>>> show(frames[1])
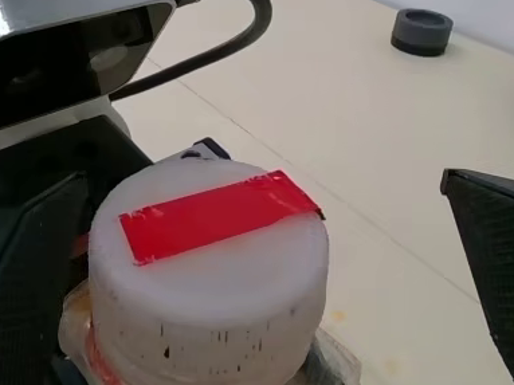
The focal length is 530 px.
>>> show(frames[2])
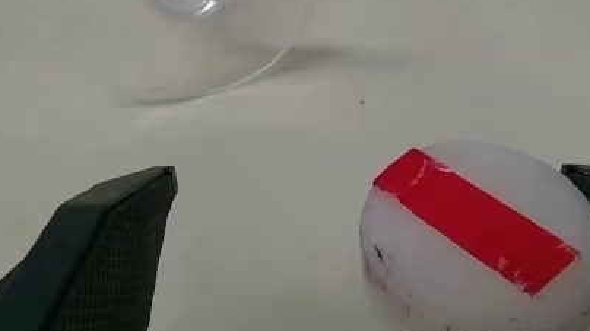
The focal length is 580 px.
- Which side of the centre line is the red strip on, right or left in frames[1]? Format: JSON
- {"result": "left"}
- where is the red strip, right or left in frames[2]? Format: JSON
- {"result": "right"}
